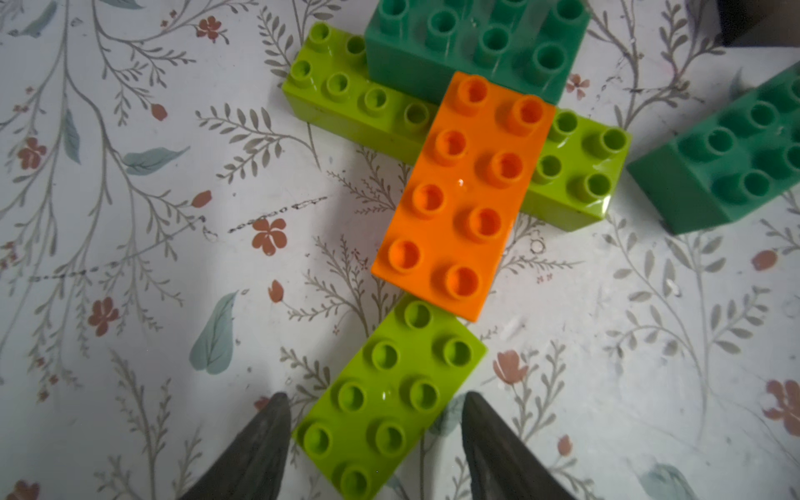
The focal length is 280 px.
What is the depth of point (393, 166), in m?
0.118
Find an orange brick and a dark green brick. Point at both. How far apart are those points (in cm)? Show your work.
Orange brick: at (463, 195), depth ≈ 8.2 cm
Dark green brick: at (476, 43), depth ≈ 9.0 cm
Difference in the image plane ≈ 4.8 cm
Depth difference = 9.0 - 8.2 = 0.8 cm
Total distance = sqrt(difference in the image plane^2 + depth difference^2) = sqrt(4.8^2 + 0.8^2) = 4.9 cm
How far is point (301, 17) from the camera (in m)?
0.131
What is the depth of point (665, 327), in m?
0.101
